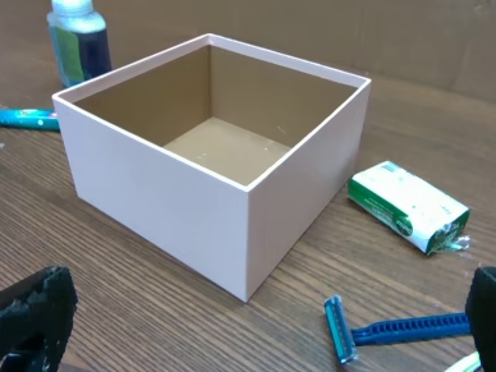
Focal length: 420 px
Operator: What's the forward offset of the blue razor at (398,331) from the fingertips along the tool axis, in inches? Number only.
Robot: 4.7
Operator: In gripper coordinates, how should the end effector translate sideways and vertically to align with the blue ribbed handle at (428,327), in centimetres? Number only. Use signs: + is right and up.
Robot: 10.6, -15.2
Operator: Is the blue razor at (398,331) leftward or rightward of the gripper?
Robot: right
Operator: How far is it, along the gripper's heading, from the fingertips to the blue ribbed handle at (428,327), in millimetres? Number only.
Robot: 123
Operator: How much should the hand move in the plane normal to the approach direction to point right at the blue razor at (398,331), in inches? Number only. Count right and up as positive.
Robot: 3.4, -6.0
